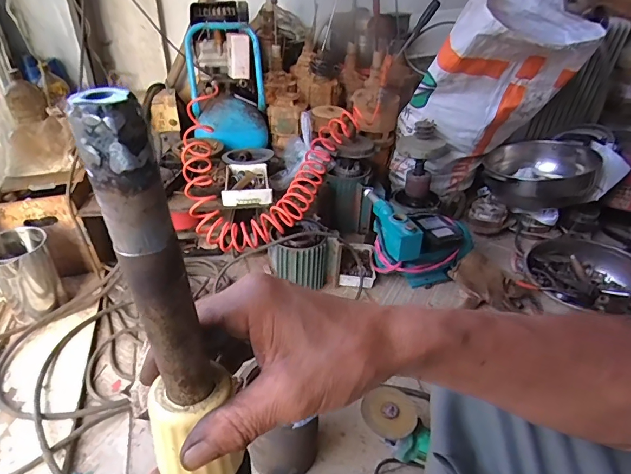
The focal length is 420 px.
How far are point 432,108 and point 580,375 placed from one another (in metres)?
1.182

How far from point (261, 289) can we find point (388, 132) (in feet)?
4.403

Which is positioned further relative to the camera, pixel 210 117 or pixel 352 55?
pixel 352 55

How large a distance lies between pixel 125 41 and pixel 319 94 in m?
0.787

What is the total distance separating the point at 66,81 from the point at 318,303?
4.908 feet

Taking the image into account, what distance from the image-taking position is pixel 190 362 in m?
0.204

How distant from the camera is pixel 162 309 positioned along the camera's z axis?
17.9 cm

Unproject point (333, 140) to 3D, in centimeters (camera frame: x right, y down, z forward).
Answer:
(5.8, -30.4, 131.1)

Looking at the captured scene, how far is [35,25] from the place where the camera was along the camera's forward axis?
1314mm

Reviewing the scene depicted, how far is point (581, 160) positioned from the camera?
54.09 inches

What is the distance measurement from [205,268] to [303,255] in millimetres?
335

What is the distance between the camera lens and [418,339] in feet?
0.755

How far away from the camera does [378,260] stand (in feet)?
3.953

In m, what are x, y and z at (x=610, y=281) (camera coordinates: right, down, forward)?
(0.835, 0.125, 1.182)

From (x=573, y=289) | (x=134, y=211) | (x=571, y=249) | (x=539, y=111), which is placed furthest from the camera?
(x=539, y=111)

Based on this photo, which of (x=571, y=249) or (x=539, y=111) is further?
(x=539, y=111)

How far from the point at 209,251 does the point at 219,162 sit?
27.2 cm

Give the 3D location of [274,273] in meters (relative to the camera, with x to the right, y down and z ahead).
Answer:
(-0.115, 0.102, 1.174)

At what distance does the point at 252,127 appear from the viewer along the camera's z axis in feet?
4.620

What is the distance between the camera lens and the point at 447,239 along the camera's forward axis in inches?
45.12

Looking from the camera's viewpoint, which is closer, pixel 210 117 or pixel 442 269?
pixel 442 269

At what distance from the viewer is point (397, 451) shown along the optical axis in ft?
2.494

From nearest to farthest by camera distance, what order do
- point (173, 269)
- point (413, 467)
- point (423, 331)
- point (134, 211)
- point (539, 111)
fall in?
point (134, 211)
point (173, 269)
point (423, 331)
point (413, 467)
point (539, 111)
